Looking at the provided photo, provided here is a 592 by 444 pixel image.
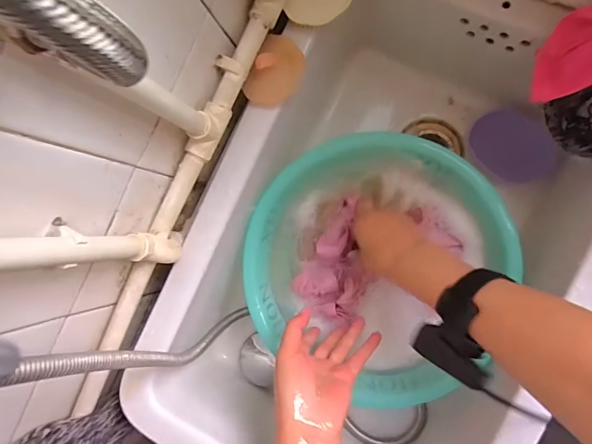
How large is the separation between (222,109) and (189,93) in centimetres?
3.4

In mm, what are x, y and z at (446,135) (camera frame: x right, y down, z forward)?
(215, -124, 572)

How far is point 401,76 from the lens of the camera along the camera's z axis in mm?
574

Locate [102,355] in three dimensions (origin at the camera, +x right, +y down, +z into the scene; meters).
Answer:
(-0.136, 0.094, 0.282)

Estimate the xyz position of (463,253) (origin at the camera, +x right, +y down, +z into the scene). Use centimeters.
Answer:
(21.1, 4.0, 50.3)

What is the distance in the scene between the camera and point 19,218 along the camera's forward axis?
0.906 ft

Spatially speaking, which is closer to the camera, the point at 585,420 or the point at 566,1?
the point at 585,420

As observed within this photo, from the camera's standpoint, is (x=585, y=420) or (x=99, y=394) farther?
(x=99, y=394)

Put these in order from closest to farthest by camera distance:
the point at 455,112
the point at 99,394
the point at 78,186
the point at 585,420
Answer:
the point at 585,420 < the point at 78,186 < the point at 99,394 < the point at 455,112

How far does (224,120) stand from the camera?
1.326ft

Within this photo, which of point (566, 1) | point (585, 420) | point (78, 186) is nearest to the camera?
point (585, 420)

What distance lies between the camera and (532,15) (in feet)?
1.289

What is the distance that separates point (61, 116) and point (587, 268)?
467 millimetres

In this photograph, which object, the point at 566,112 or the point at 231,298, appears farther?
the point at 231,298

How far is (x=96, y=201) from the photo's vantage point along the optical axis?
0.334 metres

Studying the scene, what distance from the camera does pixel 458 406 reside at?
498mm

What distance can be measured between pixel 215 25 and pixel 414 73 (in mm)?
310

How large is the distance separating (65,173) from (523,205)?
546 mm

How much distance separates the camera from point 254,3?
1.292 ft

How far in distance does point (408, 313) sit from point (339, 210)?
0.161 meters

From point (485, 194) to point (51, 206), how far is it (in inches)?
17.04

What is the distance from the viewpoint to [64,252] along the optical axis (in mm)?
286

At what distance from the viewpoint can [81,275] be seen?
1.200ft
